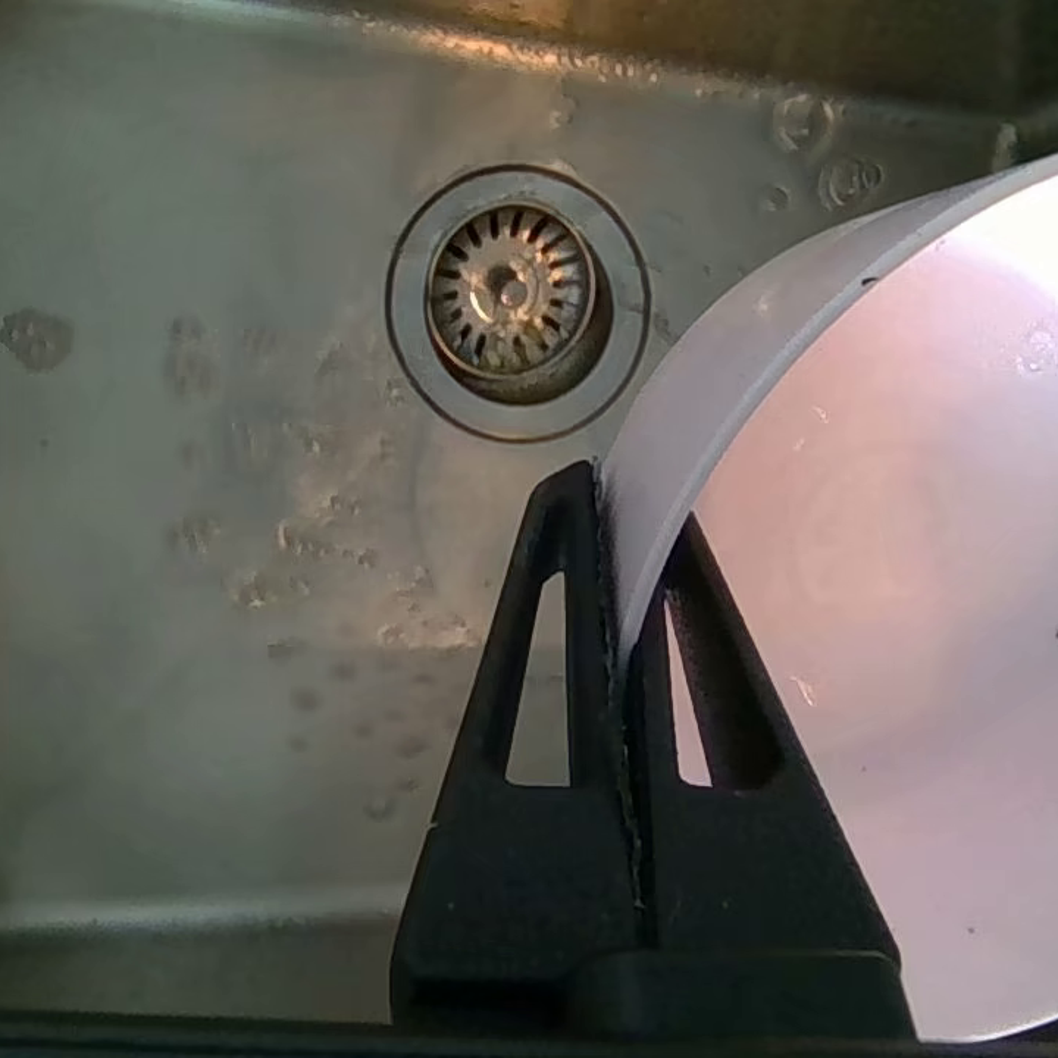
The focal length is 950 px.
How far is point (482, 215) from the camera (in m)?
0.398
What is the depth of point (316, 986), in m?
0.376
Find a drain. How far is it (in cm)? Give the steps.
Position in the image: (519, 276)
Edges: (462, 179), (573, 429)
Size in pixels = sqrt((573 - 462)^2 + (429 - 179)^2) = 274 px
True size ≈ 11.5 cm
Distance from the camera = focal length * true size / size in pixels = 950 * 11.5 / 274 = 39.9 cm
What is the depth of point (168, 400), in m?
0.379
